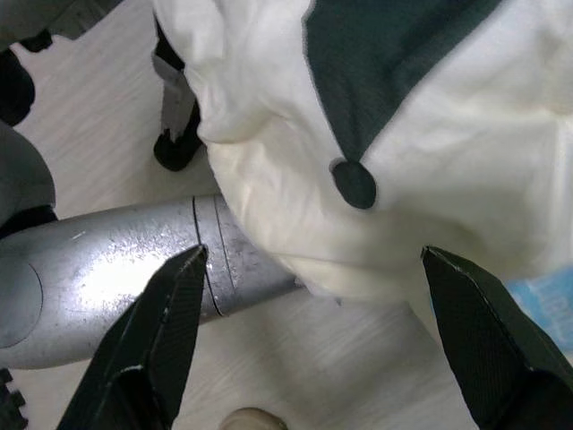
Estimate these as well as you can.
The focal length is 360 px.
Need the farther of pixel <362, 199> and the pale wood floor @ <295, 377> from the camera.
I think the pale wood floor @ <295, 377>.
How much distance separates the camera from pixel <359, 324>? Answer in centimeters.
That's 55.2 cm.
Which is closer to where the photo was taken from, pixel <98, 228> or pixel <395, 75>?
Pixel <395, 75>, it seems.
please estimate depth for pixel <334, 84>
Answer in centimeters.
It's roughly 10.1 cm from the lens.
